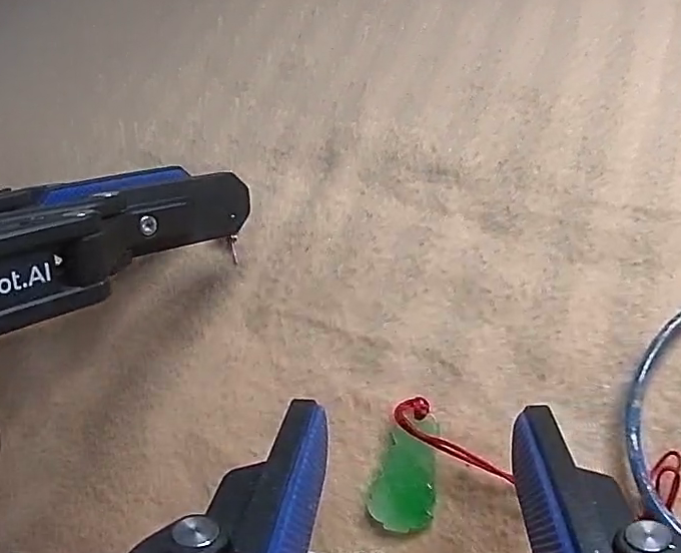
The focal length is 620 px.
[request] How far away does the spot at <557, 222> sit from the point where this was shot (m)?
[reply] 0.165 m
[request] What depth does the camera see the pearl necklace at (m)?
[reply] I'd need a view that shows the pearl necklace, and this one doesn't.
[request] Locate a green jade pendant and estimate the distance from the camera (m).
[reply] <404, 487>, 0.150 m
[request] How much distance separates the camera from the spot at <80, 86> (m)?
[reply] 0.301 m
